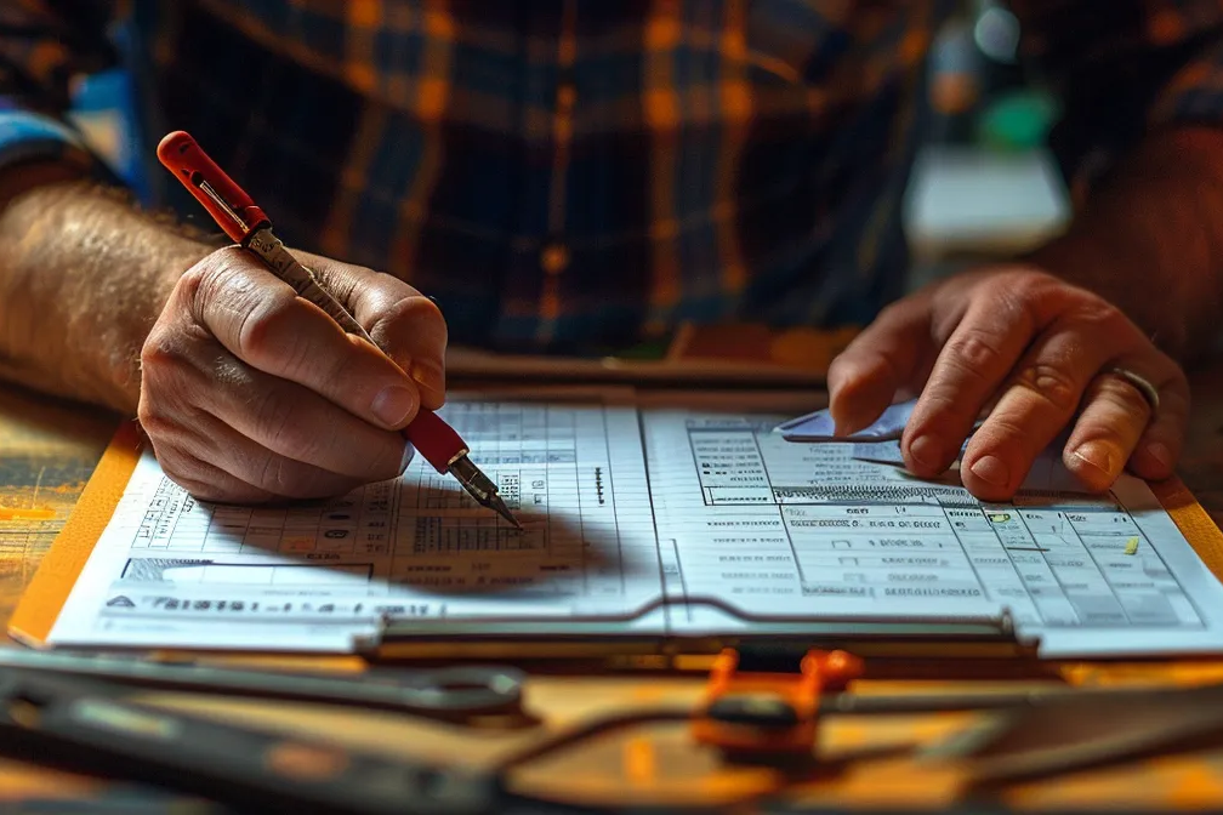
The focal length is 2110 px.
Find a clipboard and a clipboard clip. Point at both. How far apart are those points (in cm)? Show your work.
Clipboard: at (582, 637), depth ≈ 56.4 cm
Clipboard clip: at (687, 644), depth ≈ 56.7 cm
Difference in the image plane ≈ 2.8 cm
Depth difference = 56.7 − 56.4 = 0.3 cm
Distance = √(difference in the image plane² + depth difference²) = √(2.8² + 0.3²) = 2.8 cm
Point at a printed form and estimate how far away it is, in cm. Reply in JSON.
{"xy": [649, 542], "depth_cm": 64.2}
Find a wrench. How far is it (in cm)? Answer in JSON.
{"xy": [265, 685], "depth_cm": 53.2}
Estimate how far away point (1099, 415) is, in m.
0.725
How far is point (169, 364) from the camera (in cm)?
68.4
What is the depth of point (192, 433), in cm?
68.7
